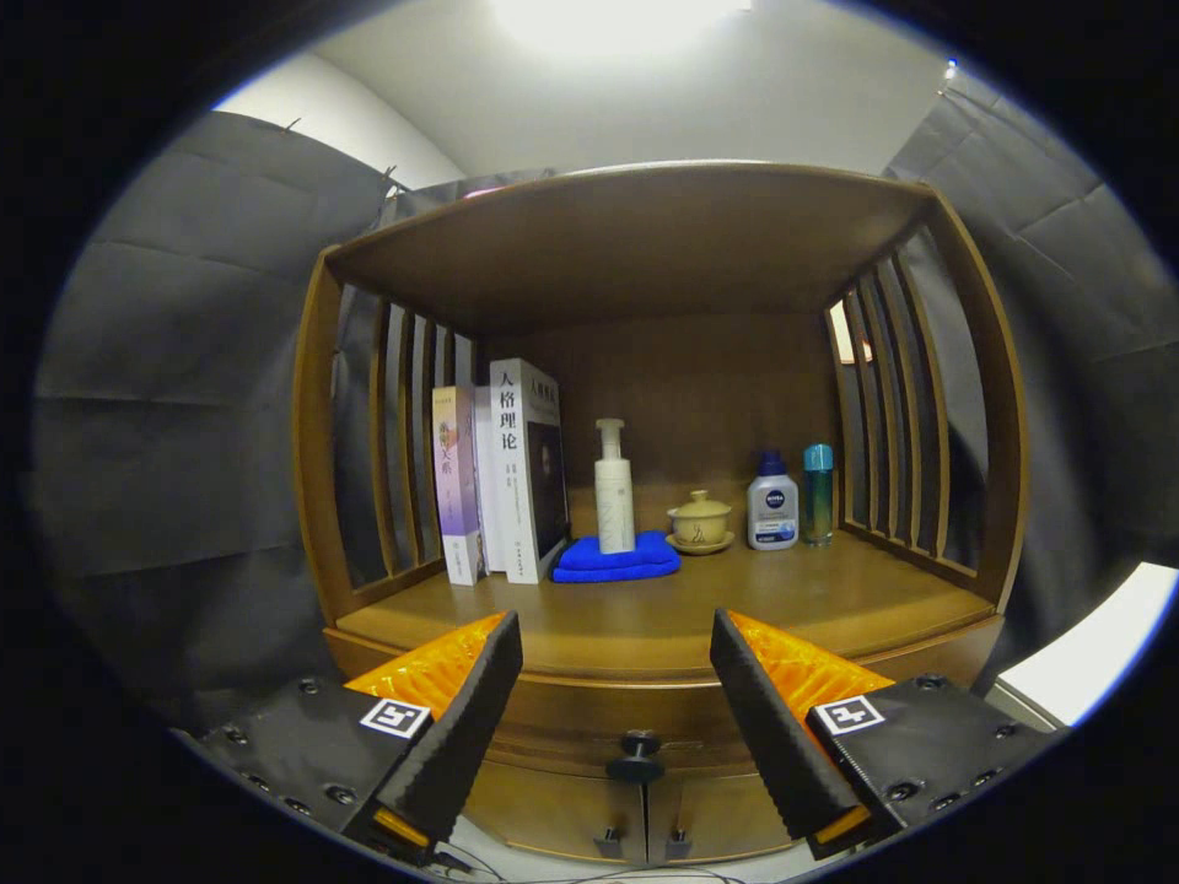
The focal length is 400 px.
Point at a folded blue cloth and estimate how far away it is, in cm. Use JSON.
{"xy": [617, 559], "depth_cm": 40.3}
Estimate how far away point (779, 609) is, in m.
0.288
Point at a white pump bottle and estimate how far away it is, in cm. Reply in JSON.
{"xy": [613, 491], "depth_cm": 45.5}
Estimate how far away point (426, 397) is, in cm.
42.6
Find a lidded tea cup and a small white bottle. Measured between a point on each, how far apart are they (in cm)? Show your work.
Lidded tea cup: pixel (700, 522), depth ≈ 45.2 cm
Small white bottle: pixel (773, 504), depth ≈ 44.9 cm
Offset in the image plane ≈ 9.0 cm
Depth offset = 45.2 - 44.9 = 0.3 cm
Total distance = √(offset in the image plane² + depth offset²) = √(9.0² + 0.3²) = 9.0 cm
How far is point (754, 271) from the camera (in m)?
0.391
